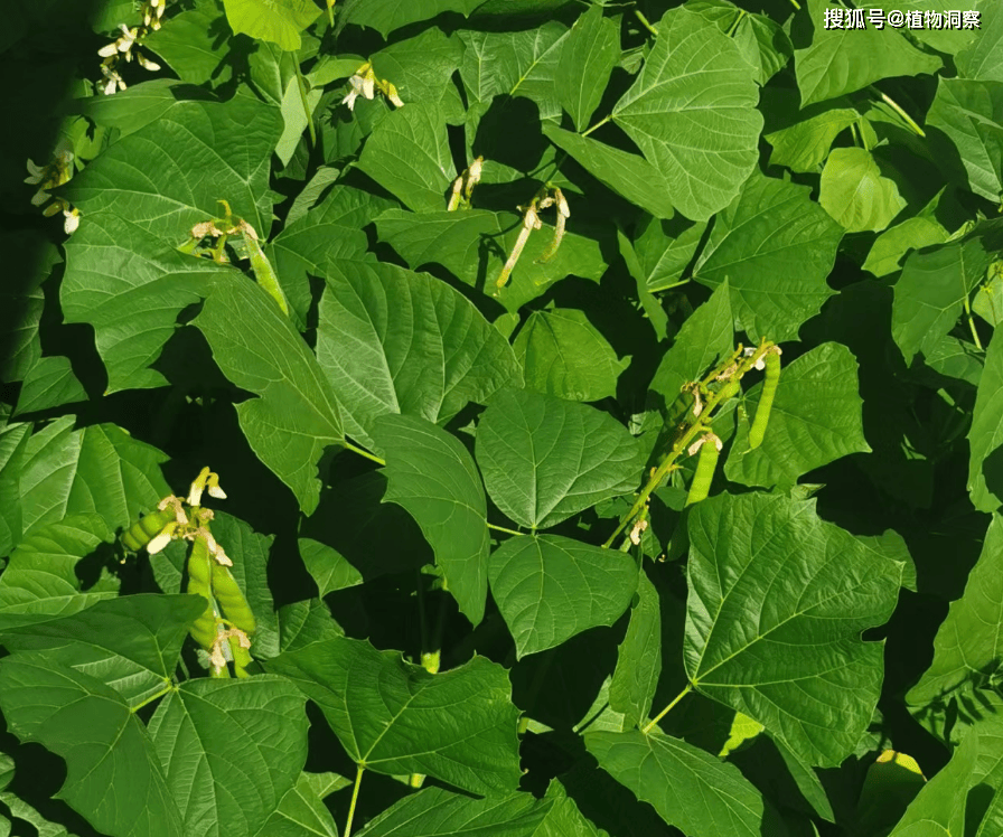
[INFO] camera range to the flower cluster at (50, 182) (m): 0.893
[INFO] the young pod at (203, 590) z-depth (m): 0.789
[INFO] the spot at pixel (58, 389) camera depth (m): 0.876
